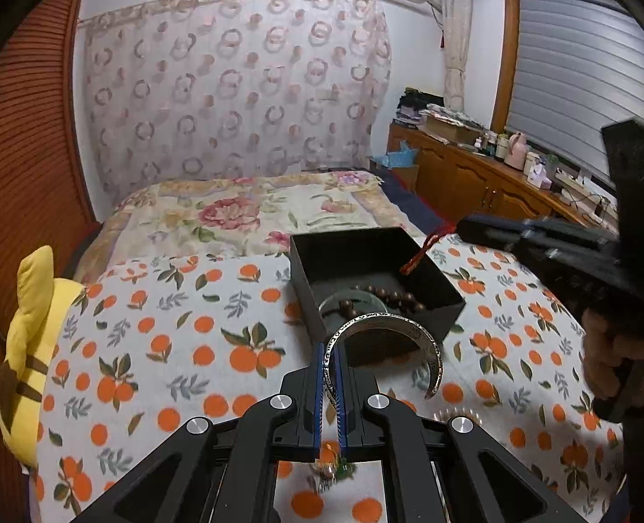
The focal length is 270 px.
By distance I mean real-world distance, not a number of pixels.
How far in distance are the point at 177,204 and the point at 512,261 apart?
3.916ft

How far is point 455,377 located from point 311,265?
184 millimetres

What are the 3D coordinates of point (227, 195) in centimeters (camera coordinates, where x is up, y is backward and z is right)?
(30.8, -115.4, -43.1)

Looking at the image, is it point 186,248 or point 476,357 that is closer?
point 476,357

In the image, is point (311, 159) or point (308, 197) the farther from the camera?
point (311, 159)

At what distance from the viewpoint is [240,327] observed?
241 millimetres

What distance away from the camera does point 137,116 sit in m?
1.358

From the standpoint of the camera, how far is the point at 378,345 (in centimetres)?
20.2

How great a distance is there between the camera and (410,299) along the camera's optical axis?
0.260m

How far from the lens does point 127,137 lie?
1.408 metres

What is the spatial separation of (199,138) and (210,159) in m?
0.191

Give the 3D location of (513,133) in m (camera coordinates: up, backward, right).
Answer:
(0.956, -1.407, 1.351)

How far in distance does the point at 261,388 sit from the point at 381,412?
151 millimetres

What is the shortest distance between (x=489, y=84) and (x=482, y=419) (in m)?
2.208

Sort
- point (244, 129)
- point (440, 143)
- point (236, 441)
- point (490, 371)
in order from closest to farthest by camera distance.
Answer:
point (236, 441), point (490, 371), point (440, 143), point (244, 129)

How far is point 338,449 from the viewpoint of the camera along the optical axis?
0.509 ft

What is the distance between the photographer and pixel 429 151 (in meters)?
1.691

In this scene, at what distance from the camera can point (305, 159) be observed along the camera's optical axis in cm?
203.4

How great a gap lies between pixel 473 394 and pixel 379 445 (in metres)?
0.188

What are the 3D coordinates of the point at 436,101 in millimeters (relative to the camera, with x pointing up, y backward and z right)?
(1303, -1737, 897)

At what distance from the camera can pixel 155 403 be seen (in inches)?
6.51

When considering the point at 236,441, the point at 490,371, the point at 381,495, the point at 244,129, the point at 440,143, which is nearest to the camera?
the point at 236,441
